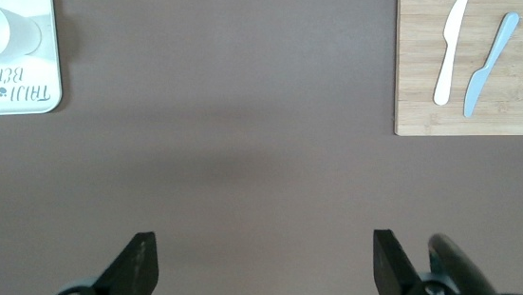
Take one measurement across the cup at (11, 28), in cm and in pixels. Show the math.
Real size ≈ 6.3 cm
Edges: (11, 12), (11, 56)
Size in the image = 56 − 12 = 44 px
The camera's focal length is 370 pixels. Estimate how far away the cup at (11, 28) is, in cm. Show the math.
Distance = focal length × real size ÷ size in the image = 370 × 6.3 ÷ 44 = 53.0 cm
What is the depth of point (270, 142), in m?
0.59
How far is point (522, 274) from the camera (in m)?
0.61
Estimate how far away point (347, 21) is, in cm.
57.0
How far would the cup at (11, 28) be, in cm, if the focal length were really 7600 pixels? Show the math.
Distance = focal length × real size ÷ size in the image = 7600 × 6.3 ÷ 44 = 1088.2 cm
